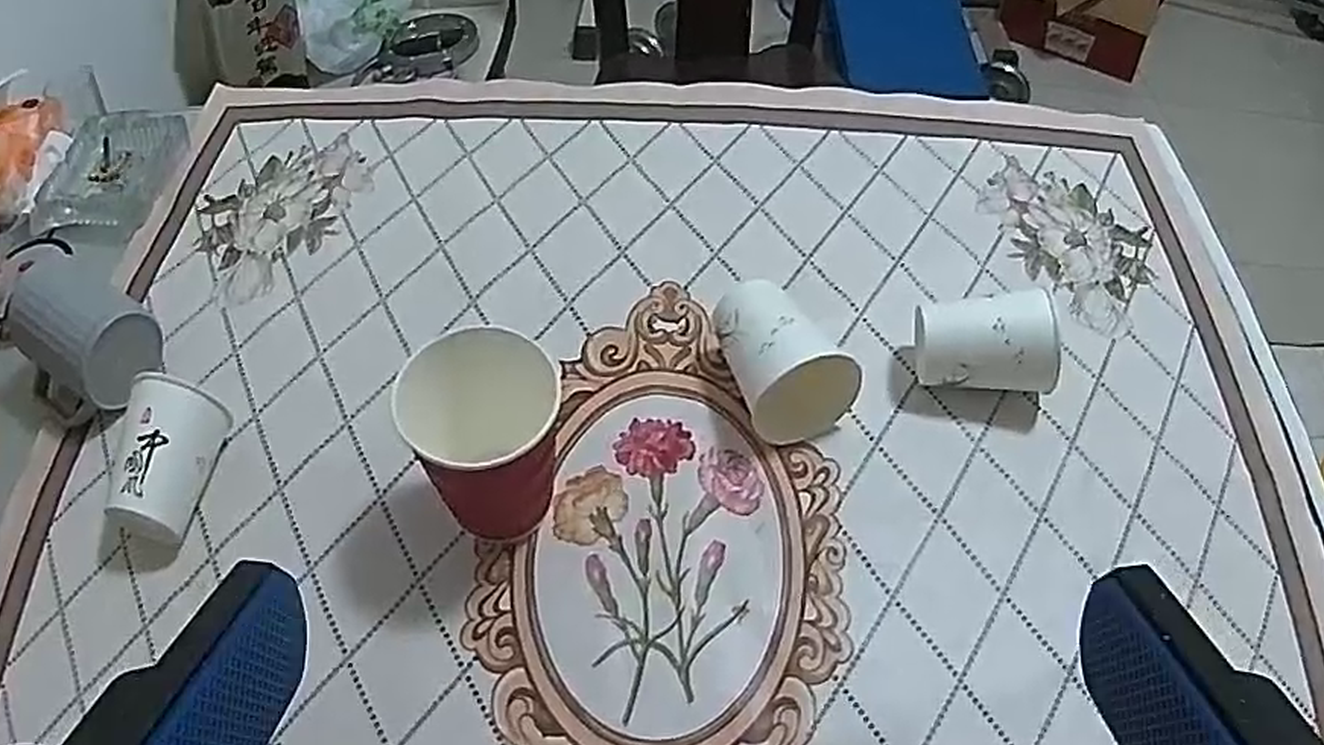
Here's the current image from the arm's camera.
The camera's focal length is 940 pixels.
Q: If a person looks straight into the lens, is the red paper cup located at 482,393 on their right side relative to the large white paper cup located at 794,377?
1) yes 2) no
A: 1
Q: If a box is put right beside the smaller white cup located at 169,440 on its left-hand side in the picture, is it horizontally closer to the large white paper cup located at 794,377 than the smaller white cup located at 169,440 is?
1) yes 2) no
A: 2
Q: To shift the view from the red paper cup located at 482,393 toward the smaller white cup located at 169,440, should the camera pan right or left?
1) right 2) left
A: 2
